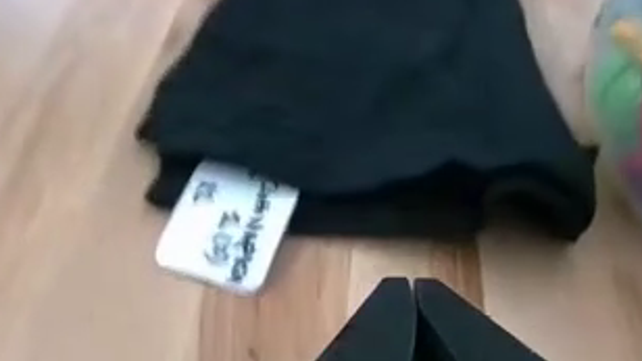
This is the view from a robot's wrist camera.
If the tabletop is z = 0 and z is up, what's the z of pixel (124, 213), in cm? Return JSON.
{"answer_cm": 0.0}
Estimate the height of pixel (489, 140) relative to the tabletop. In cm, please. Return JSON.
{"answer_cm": 1.8}
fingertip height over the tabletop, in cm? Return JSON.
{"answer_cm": 8.2}
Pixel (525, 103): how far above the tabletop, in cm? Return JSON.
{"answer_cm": 2.0}
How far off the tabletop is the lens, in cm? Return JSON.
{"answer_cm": 17.0}
